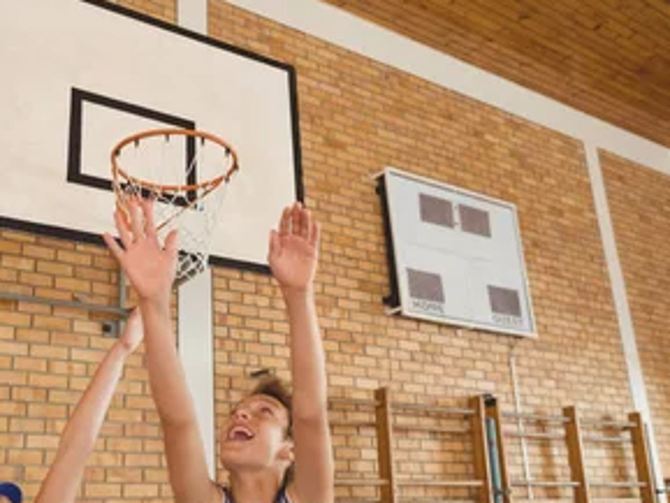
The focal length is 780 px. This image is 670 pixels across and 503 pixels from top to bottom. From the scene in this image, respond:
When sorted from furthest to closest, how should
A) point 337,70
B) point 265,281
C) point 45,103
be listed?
point 337,70 → point 265,281 → point 45,103

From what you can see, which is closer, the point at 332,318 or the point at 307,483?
the point at 307,483

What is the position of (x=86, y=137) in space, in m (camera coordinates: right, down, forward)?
(-1.16, -0.53, 3.62)

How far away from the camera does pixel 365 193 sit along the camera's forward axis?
587 cm

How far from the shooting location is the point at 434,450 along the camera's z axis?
5555mm

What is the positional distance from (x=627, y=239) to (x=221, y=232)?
5.33m

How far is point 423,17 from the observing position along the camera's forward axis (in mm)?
6552

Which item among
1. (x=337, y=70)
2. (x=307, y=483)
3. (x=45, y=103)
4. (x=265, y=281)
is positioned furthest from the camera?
(x=337, y=70)

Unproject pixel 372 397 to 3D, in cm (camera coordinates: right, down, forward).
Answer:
(24, 99, 529)

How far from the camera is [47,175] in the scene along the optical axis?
3.42 m

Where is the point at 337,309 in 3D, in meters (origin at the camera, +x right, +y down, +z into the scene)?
(0.01, 0.40, 5.36)

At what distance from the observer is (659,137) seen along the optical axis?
350 inches

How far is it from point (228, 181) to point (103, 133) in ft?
2.13

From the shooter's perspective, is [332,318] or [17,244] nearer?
[17,244]

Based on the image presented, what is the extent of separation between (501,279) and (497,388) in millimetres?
888

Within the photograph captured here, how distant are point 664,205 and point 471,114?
2938 millimetres

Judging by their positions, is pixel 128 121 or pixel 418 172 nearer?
pixel 128 121

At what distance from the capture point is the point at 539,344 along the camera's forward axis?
6.59 metres

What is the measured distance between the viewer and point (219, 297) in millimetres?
4786

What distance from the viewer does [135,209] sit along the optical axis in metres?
1.82

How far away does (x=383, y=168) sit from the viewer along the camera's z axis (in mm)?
6087

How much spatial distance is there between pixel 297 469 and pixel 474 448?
422 cm

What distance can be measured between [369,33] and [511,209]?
1882 mm
